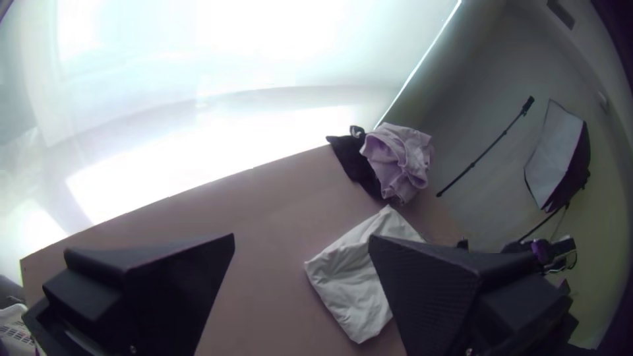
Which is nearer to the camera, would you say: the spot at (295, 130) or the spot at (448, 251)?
spot at (448, 251)
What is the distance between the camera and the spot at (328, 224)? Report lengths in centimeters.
50.6
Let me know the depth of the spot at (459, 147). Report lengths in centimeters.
159.9
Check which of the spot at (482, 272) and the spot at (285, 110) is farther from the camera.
spot at (285, 110)
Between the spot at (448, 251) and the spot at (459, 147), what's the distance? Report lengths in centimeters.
205.1
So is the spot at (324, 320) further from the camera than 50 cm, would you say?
no
